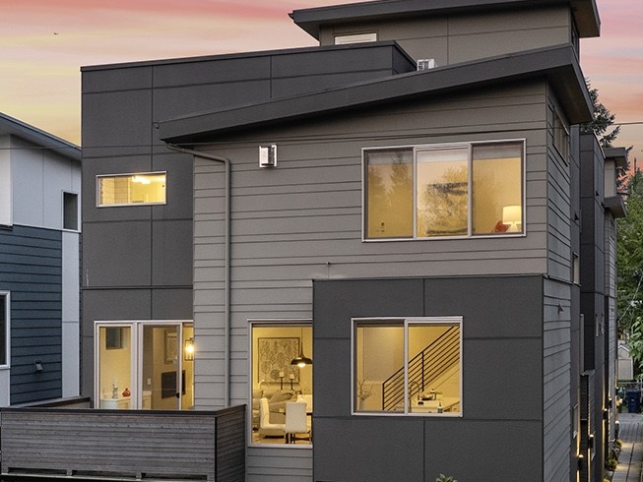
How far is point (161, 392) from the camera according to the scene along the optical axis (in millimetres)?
16991

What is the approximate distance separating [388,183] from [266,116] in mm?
2142

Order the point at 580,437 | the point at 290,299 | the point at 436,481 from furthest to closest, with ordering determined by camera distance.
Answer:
the point at 580,437
the point at 290,299
the point at 436,481

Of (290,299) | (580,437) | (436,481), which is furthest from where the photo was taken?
(580,437)

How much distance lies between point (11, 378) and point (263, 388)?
25.7 feet

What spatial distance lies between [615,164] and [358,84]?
1923 cm

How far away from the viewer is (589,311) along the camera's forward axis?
24415 mm

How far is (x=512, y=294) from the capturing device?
13.6 metres

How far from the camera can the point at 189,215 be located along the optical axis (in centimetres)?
1699

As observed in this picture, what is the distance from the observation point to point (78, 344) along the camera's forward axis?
23382 mm

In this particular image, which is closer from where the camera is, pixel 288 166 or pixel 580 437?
pixel 288 166

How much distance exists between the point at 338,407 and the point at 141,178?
19.4ft

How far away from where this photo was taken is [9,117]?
22411 mm

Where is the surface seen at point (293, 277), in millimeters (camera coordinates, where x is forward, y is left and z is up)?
(15460, 440, -590)

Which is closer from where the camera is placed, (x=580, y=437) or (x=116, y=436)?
(x=116, y=436)

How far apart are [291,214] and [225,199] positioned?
1192mm

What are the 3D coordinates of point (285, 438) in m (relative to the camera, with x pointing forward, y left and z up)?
(15.18, 0.57, -3.09)

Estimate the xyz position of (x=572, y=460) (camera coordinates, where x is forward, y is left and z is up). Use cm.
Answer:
(1874, -479, -421)

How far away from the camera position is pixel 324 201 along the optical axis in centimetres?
1534

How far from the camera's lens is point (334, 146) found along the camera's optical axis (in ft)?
50.3

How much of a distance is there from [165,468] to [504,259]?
5.84 metres

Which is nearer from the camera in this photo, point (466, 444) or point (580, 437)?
point (466, 444)

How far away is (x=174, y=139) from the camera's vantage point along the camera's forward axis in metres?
16.1
